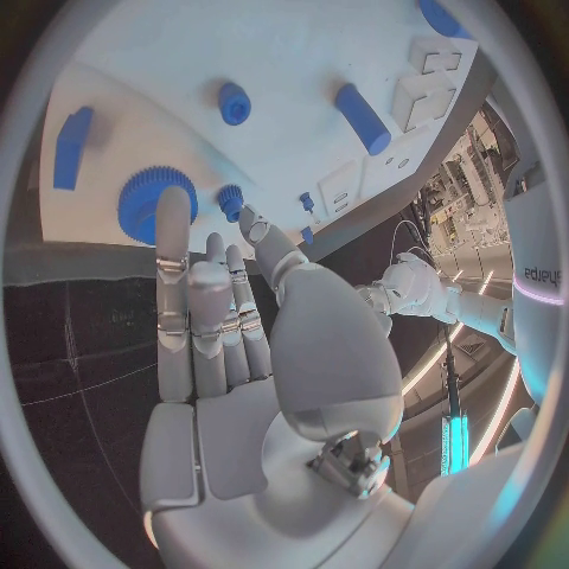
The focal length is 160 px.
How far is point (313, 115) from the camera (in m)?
0.082
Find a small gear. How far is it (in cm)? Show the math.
Location: (229, 198)
Opposite edges: (219, 206), (244, 200)
Apparent size = √((244 - 219)² + (206 - 200)²) = 26 px
Real size ≈ 2.1 cm
Distance from the camera = focal length × real size / apparent size = 160 × 2.1 / 26 = 12.9 cm
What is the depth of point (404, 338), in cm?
102.9
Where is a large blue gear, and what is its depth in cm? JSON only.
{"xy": [141, 203], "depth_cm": 7.5}
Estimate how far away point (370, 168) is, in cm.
18.0
